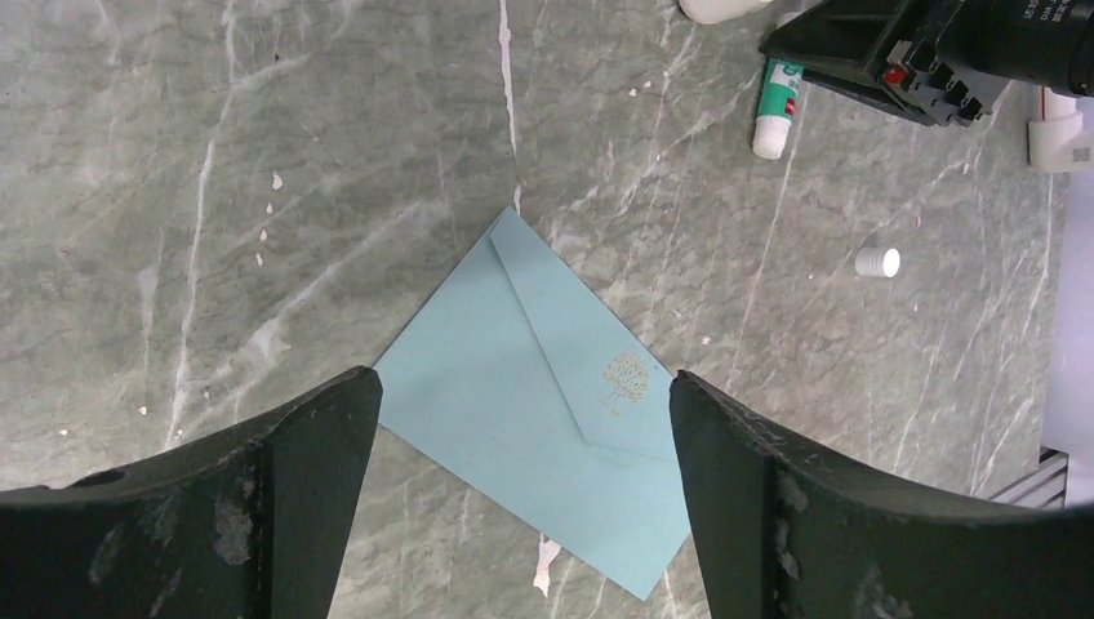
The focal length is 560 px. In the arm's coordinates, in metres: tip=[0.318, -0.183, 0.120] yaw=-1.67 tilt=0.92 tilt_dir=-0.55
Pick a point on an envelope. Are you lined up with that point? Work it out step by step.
Envelope: pixel (525, 386)
Going straight down, the gripper lands at: (408, 333)
Offset right in the picture ≈ 0.058 m
Offset up in the picture ≈ -0.029 m
Picture right, in the arm's axes = (cos(yaw), sin(yaw)) = (cos(-1.67), sin(-1.67)) = (-0.099, -0.995)
Picture up, in the arm's axes = (-sin(yaw), cos(yaw)) = (0.995, -0.099)
Move = offset right × picture right + offset up × picture up = 0.058 × (-0.099, -0.995) + (-0.029) × (0.995, -0.099) = (-0.035, -0.055) m
Target = tip + move = (0.318, -0.183) + (-0.035, -0.055) = (0.283, -0.238) m
Length of the move = √((-0.035)² + (-0.055)²) = 0.065 m
Lined up (within 0.02 m)? 0.065 ≥ 0.02, so no
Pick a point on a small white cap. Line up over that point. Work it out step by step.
Small white cap: pixel (773, 125)
Going straight down, the gripper lands at: (408, 333)
Offset right in the picture ≈ 0.202 m
Offset up in the picture ≈ 0.109 m
Picture right, in the arm's axes = (cos(yaw), sin(yaw)) = (cos(-1.67), sin(-1.67)) = (-0.099, -0.995)
Picture up, in the arm's axes = (-sin(yaw), cos(yaw)) = (0.995, -0.099)
Move = offset right × picture right + offset up × picture up = 0.202 × (-0.099, -0.995) + 0.109 × (0.995, -0.099) = (0.088, -0.212) m
Target = tip + move = (0.318, -0.183) + (0.088, -0.212) = (0.406, -0.395) m
Length of the move = √(0.088² + (-0.212)²) = 0.230 m
Lined up already (within 0.02 m)? 0.230 ≥ 0.02, so no
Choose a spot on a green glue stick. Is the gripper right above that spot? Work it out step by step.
Green glue stick: pixel (785, 71)
Going straight down, the gripper lands at: (408, 333)
Offset right in the picture ≈ 0.208 m
Offset up in the picture ≈ 0.139 m
Picture right, in the arm's axes = (cos(yaw), sin(yaw)) = (cos(-1.67), sin(-1.67)) = (-0.099, -0.995)
Picture up, in the arm's axes = (-sin(yaw), cos(yaw)) = (0.995, -0.099)
Move = offset right × picture right + offset up × picture up = 0.208 × (-0.099, -0.995) + 0.139 × (0.995, -0.099) = (0.118, -0.221) m
Target = tip + move = (0.318, -0.183) + (0.118, -0.221) = (0.436, -0.404) m
Length of the move = √(0.118² + (-0.221)²) = 0.251 m
Lined up (within 0.02 m)? 0.251 ≥ 0.02, so no
